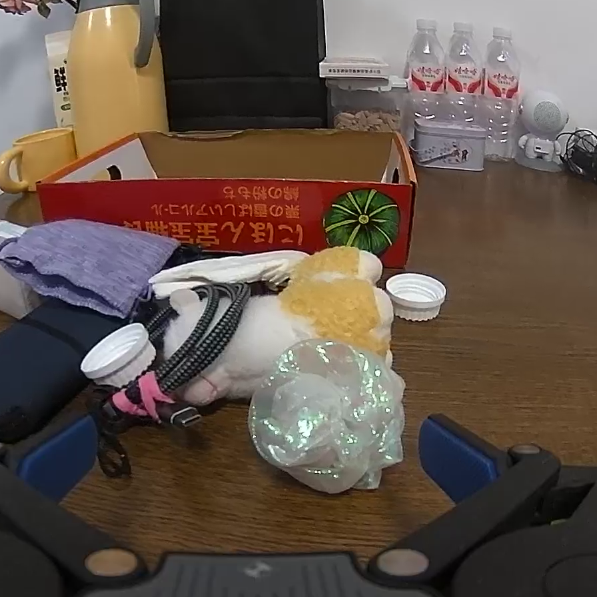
[request] quick one: in the image, would the iridescent plastic bag near <326, 413> go down or up to get to the red cardboard box near <252, 190>?
[reply] up
[request] Is the iridescent plastic bag near <326, 413> closer to the camera or farther from it than the red cardboard box near <252, 190>?
[reply] closer
[request] Is the iridescent plastic bag near <326, 413> too wide for fingers limited to a 10 centimeters opening?
[reply] no
